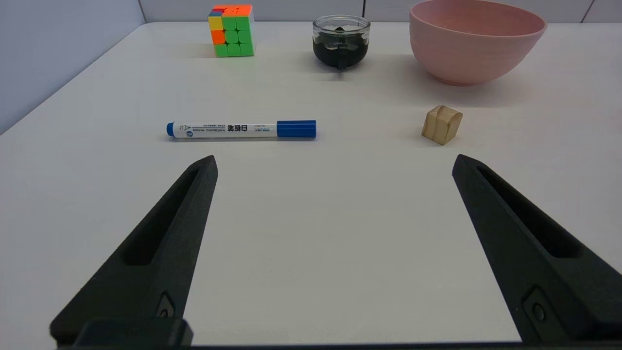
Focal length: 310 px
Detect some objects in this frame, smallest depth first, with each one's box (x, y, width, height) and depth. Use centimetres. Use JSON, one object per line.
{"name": "small wooden block", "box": [422, 105, 41, 40], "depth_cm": 28.9}
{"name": "blue and white marker", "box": [167, 120, 149, 19], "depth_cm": 30.1}
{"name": "pink bowl", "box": [410, 0, 137, 86], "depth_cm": 32.8}
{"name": "glass jar", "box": [313, 15, 58, 55], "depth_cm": 39.2}
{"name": "Rubik's cube", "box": [208, 4, 47, 53], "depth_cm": 43.0}

